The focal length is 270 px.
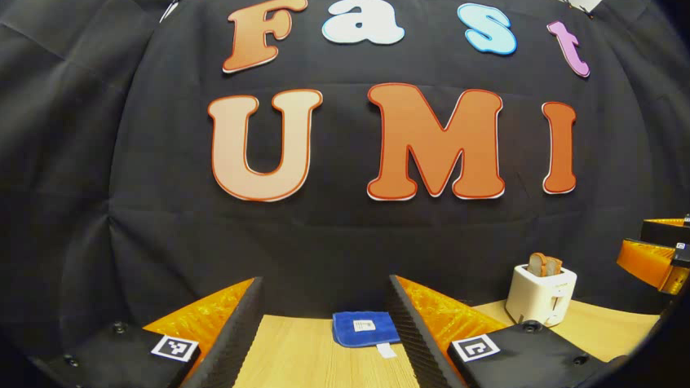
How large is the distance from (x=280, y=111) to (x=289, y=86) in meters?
0.080

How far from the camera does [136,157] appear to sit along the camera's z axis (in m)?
0.562

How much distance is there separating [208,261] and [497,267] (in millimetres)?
819

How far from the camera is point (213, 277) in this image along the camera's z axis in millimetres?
646

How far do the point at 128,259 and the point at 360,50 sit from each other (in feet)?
3.159

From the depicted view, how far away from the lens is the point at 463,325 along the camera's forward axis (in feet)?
0.296

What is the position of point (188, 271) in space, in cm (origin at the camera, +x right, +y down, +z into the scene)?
(-44.8, 26.9, 63.7)

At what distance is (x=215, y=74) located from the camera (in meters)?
0.620

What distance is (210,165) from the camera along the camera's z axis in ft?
2.050

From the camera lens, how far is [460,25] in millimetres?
588

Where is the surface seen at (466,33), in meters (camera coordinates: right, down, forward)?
(0.385, -0.537, 0.586)

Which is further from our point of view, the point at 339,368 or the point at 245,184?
the point at 245,184

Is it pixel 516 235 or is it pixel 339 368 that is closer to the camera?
pixel 339 368

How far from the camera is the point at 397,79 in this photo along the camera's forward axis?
23.63 inches

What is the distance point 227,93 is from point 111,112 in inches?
14.67

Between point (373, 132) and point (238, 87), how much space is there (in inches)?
15.70

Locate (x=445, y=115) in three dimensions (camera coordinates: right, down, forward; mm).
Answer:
(260, -220, 601)

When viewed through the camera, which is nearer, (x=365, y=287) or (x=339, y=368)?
(x=339, y=368)

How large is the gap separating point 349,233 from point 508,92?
2.103 feet

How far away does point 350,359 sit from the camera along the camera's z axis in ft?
1.582

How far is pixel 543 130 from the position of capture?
589 mm
